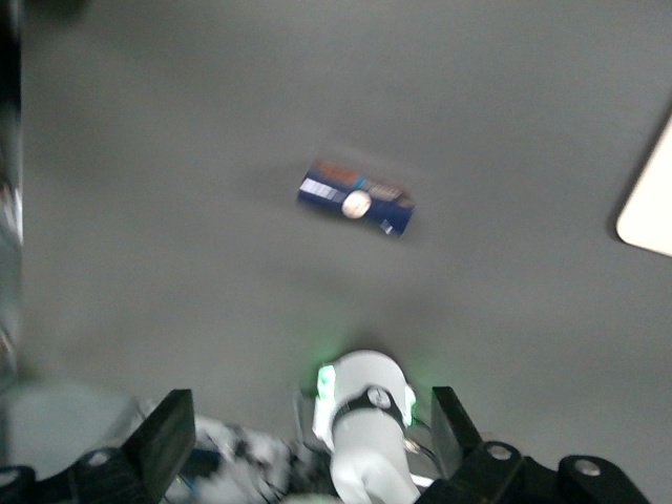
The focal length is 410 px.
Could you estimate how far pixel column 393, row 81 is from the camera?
51.5 centimeters
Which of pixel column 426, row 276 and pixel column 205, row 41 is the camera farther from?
pixel column 426, row 276
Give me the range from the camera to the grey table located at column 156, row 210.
60.0 centimeters
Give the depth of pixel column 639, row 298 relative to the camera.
61.9 centimeters
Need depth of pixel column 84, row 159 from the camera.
57.6 centimeters
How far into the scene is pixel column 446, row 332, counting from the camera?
65.9 centimeters
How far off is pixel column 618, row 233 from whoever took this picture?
58.0 centimeters
